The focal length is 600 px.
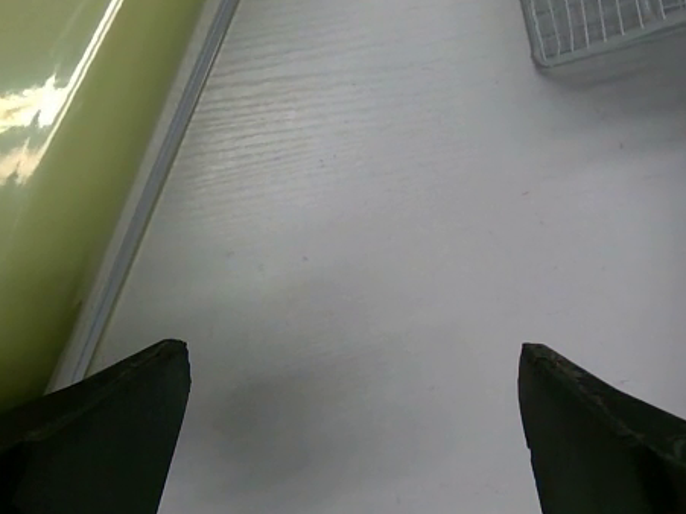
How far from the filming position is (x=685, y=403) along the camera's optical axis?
1.342 ft

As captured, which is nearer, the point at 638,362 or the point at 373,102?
the point at 373,102

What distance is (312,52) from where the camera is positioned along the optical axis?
1.075 feet

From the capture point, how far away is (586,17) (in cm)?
32.0

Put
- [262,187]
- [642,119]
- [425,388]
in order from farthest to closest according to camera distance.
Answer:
[642,119] > [425,388] > [262,187]

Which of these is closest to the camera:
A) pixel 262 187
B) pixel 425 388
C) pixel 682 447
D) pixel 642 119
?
pixel 682 447

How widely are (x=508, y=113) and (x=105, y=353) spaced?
0.265m

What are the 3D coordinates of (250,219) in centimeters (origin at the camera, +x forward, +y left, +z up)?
(32.4, 4.9, 2.0)

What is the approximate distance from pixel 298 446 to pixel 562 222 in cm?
21.2

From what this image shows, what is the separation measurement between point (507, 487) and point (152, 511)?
0.302 meters

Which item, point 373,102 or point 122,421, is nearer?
point 122,421

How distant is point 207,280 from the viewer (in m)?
0.319

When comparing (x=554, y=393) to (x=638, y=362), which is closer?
(x=554, y=393)

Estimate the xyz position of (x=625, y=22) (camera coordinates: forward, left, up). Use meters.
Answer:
(0.292, -0.140, 0.116)

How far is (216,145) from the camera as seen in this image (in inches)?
12.50

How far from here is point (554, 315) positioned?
375 mm

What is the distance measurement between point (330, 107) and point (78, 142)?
0.757ft

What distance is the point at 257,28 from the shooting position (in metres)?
0.320

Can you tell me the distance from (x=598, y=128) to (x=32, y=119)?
1.146 ft

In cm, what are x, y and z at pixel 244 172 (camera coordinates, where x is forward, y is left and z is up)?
(32.1, 5.2, 4.4)

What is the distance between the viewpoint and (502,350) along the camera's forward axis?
1.204 ft

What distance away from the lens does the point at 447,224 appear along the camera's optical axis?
0.353 m
